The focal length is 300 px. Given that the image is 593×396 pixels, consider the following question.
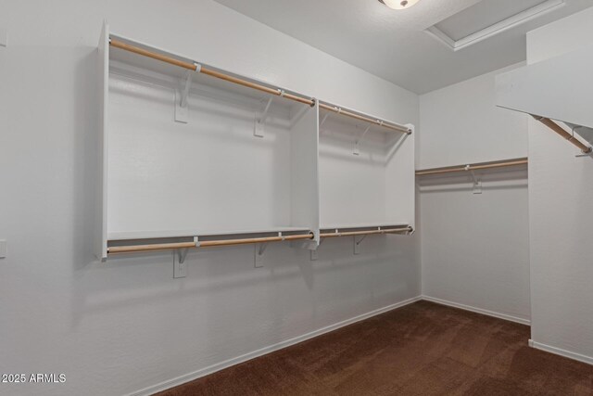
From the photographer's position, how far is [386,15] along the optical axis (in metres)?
2.34

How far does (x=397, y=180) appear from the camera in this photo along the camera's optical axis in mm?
3307

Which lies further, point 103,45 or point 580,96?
point 103,45

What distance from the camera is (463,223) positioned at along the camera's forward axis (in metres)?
3.54

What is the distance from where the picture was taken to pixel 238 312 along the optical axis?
7.37 ft

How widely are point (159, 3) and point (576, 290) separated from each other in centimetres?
371

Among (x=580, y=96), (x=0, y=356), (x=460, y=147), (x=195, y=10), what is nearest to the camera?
(x=580, y=96)

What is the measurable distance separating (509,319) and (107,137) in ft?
12.8

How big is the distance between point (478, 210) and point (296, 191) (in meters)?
2.24

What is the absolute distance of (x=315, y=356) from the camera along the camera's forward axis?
2352 mm

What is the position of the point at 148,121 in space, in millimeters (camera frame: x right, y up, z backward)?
(-940, 483, -1931)

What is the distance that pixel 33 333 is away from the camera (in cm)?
155

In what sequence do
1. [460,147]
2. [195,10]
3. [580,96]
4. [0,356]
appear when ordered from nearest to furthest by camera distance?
[580,96], [0,356], [195,10], [460,147]

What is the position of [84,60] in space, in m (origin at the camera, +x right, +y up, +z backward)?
(-1.20, 0.78, -1.72)

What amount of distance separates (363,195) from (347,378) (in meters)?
1.76

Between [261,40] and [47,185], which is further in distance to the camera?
[261,40]

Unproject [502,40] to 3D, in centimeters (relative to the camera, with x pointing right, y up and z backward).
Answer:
(184, 141, -271)

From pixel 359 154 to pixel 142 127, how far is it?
208 centimetres

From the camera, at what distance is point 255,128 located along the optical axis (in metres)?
2.40

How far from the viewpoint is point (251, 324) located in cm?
231

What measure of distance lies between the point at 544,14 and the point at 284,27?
2.02 metres

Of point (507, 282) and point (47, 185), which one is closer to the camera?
point (47, 185)

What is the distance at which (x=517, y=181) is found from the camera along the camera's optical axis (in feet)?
10.3
